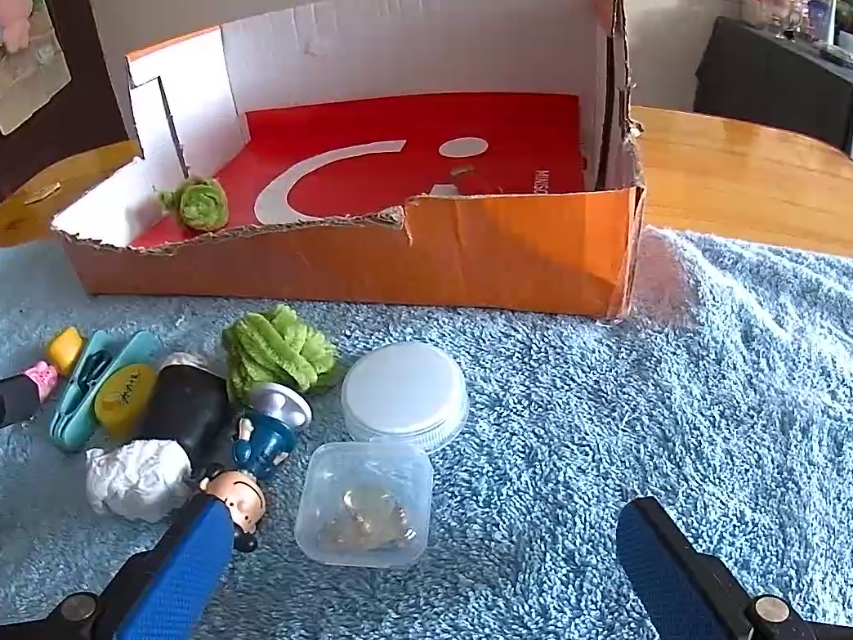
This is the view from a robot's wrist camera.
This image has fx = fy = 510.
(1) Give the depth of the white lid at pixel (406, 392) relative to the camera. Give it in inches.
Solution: Somewhere near 5.9 in.
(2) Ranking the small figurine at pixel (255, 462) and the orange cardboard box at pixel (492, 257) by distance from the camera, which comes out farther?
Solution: the orange cardboard box
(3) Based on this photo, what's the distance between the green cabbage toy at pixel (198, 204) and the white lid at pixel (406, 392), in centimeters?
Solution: roughly 17.4 cm
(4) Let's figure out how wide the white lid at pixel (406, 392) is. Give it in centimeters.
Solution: Approximately 3.9 cm.
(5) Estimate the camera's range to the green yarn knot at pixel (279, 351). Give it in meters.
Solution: Depth: 0.154 m.
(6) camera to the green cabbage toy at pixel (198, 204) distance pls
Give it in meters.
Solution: That's 0.243 m.
